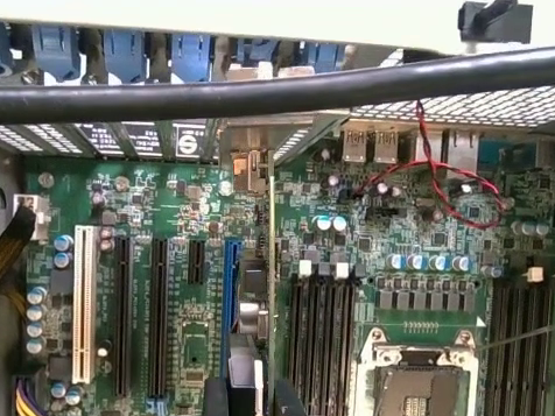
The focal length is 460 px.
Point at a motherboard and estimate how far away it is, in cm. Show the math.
Position in the image: (159, 261)
Endpoints: (25, 279), (554, 311)
Size in pixels = sqrt((554 - 25)^2 + (311 - 279)^2) = 530 px
Actual size: about 31.4 cm
Depth = focal length * actual size / size in pixels = 460 * 31.4 / 530 = 27.3 cm
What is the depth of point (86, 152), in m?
0.242
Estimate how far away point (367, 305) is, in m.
0.272
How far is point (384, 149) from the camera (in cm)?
25.1
